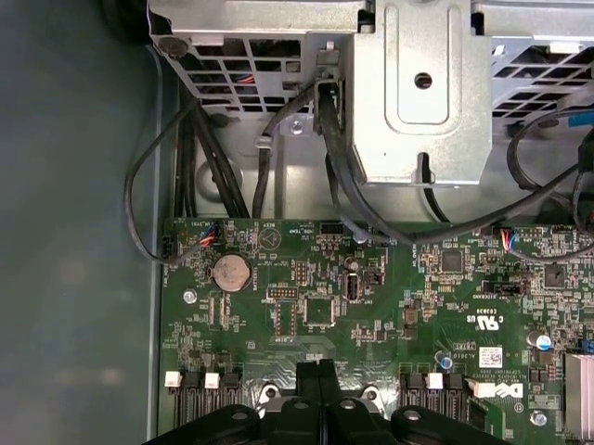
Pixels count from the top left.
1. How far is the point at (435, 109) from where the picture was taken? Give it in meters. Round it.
0.13 m
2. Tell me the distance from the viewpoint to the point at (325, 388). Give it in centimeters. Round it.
13 cm
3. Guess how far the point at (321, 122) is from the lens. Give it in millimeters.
143 mm
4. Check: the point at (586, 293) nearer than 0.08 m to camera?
no
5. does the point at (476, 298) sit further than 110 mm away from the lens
yes
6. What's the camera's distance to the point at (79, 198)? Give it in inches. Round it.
5 in
